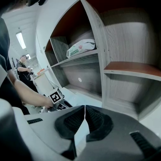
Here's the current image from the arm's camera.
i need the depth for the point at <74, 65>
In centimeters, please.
44.3 centimeters.

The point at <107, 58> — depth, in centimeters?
16.7 centimeters.

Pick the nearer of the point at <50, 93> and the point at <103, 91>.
The point at <103, 91>.

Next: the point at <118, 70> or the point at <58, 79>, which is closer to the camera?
The point at <118, 70>.

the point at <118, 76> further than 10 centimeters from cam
Yes.

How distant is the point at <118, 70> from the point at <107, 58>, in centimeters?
8.4 centimeters.

